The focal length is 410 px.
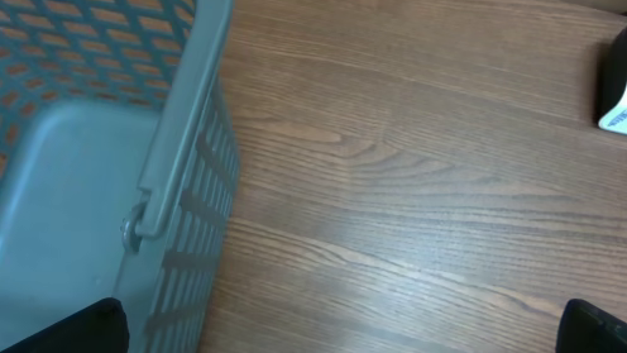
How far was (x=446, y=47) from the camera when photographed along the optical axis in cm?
50.0

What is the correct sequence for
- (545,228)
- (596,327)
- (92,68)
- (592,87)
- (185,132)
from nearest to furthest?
(596,327) → (185,132) → (92,68) → (545,228) → (592,87)

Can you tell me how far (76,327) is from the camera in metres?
0.081

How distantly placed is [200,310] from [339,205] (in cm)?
17.7

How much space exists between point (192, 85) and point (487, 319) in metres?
0.383

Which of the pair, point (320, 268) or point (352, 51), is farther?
point (352, 51)

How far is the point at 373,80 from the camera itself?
492 millimetres

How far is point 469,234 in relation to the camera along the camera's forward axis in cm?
44.2

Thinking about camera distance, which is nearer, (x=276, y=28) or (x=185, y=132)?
(x=185, y=132)

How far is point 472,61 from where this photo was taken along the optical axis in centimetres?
49.4

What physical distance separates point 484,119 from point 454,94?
47mm

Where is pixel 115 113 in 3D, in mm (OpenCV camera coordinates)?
(-224, -72, 478)

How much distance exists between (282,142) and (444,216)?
0.201 metres

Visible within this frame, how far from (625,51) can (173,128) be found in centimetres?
49.3

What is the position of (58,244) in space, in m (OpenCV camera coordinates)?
(-0.270, 0.072, 0.447)

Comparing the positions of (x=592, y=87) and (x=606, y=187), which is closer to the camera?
(x=606, y=187)

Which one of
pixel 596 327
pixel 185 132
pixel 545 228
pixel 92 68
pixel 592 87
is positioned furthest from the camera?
pixel 592 87

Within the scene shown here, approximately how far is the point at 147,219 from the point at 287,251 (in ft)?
0.921

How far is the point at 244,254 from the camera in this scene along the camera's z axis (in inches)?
17.55

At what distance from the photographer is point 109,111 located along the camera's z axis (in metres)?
0.478

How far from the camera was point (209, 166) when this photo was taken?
0.298 metres

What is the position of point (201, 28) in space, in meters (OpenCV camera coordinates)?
(-0.052, -0.069, 0.193)

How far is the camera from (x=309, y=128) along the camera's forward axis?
18.87 inches
